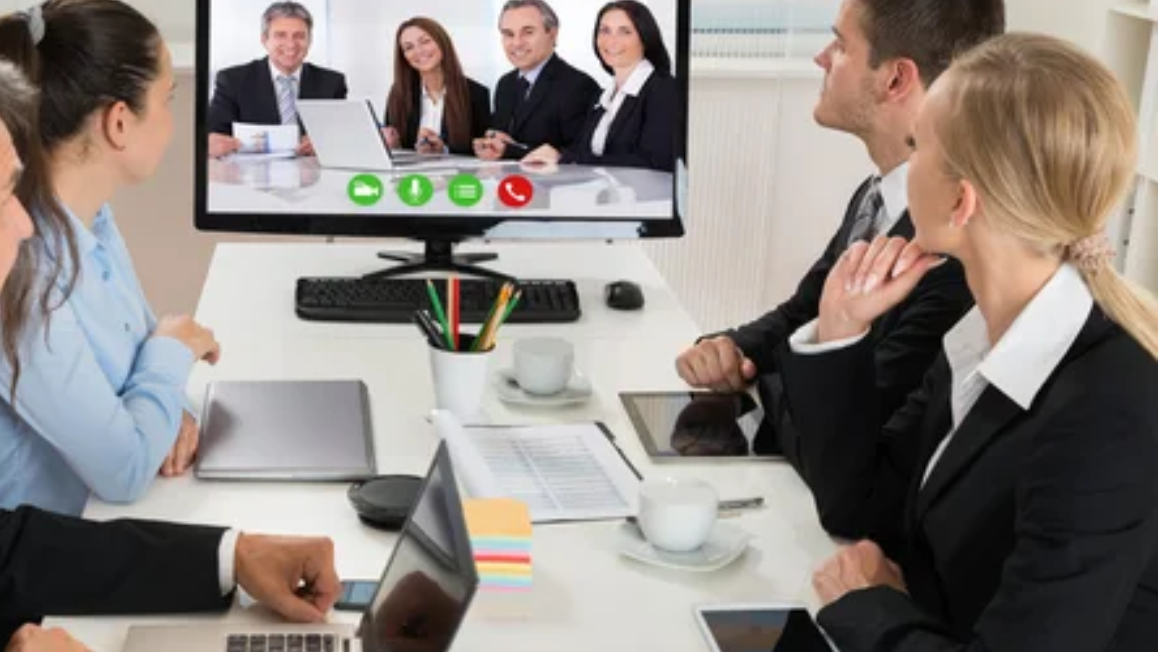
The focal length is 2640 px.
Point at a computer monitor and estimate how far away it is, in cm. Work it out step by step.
Position in the image: (389, 110)
Edges: (196, 84), (687, 95)
Size in the image = √((687 − 196)² + (95 − 84)²) = 491 px
Actual size ≈ 61.9 cm
Depth = focal length × actual size / size in the image = 2640 × 61.9 / 491 = 332.8 cm
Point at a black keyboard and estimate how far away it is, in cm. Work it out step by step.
Position in the image: (415, 298)
Edges: (296, 298), (580, 301)
Size in the image = √((580 − 296)² + (301 − 298)²) = 284 px
Actual size ≈ 36.0 cm
Depth = focal length × actual size / size in the image = 2640 × 36.0 / 284 = 334.6 cm
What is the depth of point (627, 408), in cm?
296.5
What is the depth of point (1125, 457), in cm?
224.4
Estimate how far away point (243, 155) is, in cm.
335.4
